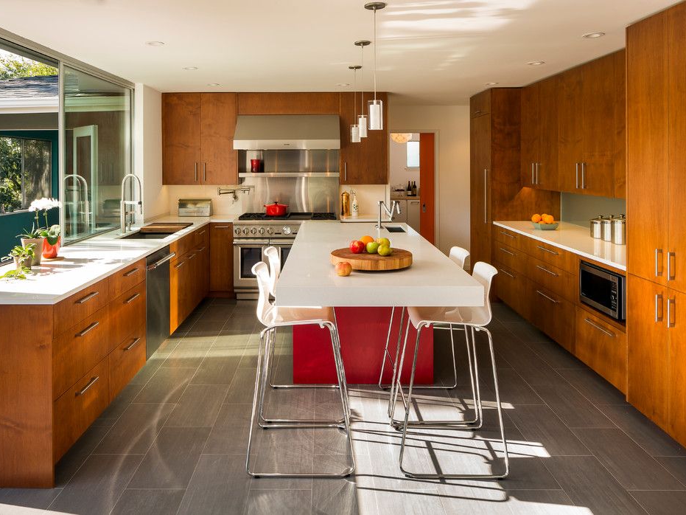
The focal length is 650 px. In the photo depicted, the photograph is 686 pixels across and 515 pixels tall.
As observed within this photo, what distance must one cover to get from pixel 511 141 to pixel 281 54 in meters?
3.04

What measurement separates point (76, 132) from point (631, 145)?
424 centimetres

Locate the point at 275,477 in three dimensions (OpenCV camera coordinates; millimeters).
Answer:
(-321, 1051, 3134)

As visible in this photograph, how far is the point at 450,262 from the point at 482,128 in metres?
3.99

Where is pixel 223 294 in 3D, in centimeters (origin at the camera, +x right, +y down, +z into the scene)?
(-138, 42, 757)

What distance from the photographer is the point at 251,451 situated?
3.44 metres

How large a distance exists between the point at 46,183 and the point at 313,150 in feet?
11.6

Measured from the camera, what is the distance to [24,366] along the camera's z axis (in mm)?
2982

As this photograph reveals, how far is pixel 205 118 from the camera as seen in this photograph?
756 centimetres

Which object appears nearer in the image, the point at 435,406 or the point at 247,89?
the point at 435,406

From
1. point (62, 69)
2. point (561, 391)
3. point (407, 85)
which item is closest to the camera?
point (561, 391)

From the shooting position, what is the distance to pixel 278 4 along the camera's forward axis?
3.64m

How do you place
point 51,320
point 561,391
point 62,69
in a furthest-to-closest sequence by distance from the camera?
point 62,69 > point 561,391 > point 51,320

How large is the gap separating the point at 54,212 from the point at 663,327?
441 cm

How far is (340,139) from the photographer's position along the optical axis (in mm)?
7516

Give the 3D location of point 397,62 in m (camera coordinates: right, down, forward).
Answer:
(0.46, -1.63, 5.47)

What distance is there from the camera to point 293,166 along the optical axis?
310 inches

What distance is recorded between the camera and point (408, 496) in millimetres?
2954

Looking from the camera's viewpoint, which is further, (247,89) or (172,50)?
(247,89)

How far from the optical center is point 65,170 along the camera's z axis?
17.2 ft

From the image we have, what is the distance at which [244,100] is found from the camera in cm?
750

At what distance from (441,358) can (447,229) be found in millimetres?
4631

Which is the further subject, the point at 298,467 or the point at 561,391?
the point at 561,391
